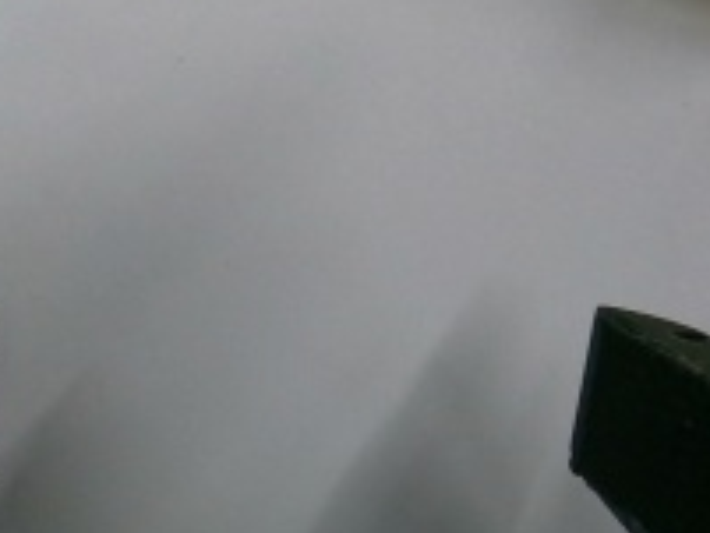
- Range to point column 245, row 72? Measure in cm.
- 15.1 centimeters
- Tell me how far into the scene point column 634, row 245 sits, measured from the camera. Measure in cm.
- 15.5 centimeters
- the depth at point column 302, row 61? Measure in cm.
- 15.5 centimeters
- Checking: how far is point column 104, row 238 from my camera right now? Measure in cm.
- 12.8 centimeters
